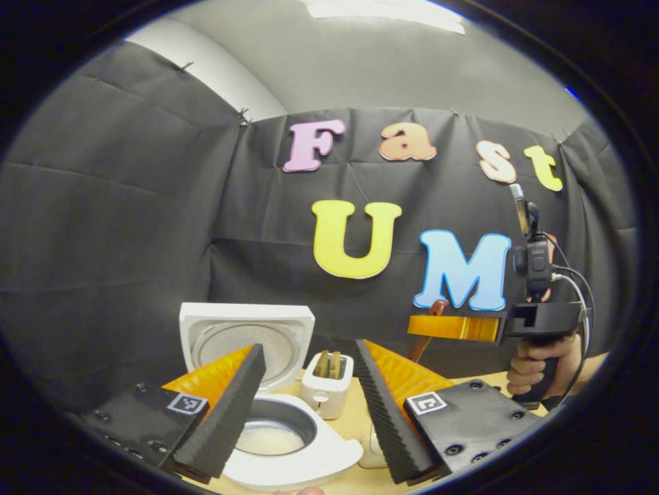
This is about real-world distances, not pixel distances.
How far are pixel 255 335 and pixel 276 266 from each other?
1.821ft

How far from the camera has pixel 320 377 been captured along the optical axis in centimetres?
53.0

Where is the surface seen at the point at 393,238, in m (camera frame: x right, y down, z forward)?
(0.248, -0.041, 0.820)

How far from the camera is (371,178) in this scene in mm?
885

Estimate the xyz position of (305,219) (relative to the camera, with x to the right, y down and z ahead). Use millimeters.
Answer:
(-102, -134, 919)

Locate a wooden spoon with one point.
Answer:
(438, 309)

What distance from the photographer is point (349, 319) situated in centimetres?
81.8

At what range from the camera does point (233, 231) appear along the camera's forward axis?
0.975 m

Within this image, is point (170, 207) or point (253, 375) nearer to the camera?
point (253, 375)

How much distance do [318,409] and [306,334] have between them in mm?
335

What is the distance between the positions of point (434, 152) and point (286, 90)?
2.435 meters

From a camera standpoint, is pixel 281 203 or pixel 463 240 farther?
pixel 281 203

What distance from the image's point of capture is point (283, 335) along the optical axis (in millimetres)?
407

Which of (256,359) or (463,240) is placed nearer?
(256,359)

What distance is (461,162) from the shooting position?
30.01 inches

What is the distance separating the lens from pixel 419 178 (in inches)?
32.28

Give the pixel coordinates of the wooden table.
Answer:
(348,430)

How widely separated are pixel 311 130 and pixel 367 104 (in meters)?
1.848

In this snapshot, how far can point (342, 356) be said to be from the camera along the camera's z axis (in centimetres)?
66.4
